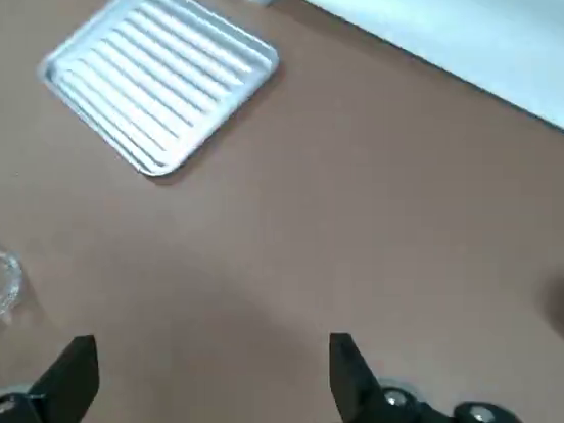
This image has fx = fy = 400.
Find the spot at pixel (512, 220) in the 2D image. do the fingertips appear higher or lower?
The fingertips are lower in the 2D image.

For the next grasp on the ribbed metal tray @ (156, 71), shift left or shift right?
Easy: left.

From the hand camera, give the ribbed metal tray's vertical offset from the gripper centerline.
16.8 cm up in the tool frame.

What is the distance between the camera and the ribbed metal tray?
47.1 cm or so.

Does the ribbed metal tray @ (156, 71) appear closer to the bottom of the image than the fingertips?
No.

